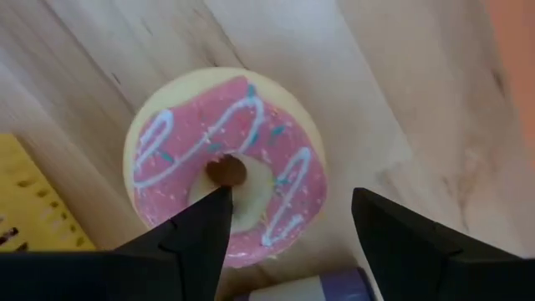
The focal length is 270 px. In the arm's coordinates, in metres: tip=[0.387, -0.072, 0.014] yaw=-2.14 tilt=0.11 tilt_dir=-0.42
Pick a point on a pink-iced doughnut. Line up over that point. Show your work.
Pink-iced doughnut: pixel (227, 168)
Spot straight below the gripper: (293, 197)
Error right in the image ≈ -0.027 m
Error up in the image ≈ 0.010 m
Image right, in the arm's axes = (cos(yaw), sin(yaw)) = (cos(-2.14), sin(-2.14)) = (-0.539, -0.842)
Image up, in the arm's axes = (-sin(yaw), cos(yaw)) = (0.842, -0.539)
Move = error right × image right + error up × image up = -0.027 × (-0.539, -0.842) + 0.010 × (0.842, -0.539) = (0.023, 0.017) m
New position = tip + move = (0.387, -0.072) + (0.023, 0.017) = (0.410, -0.055) m
Length of the move = √(0.023² + 0.017²) = 0.029 m
Lined up already (within 0.02 m)? 0.029 ≥ 0.02, so no
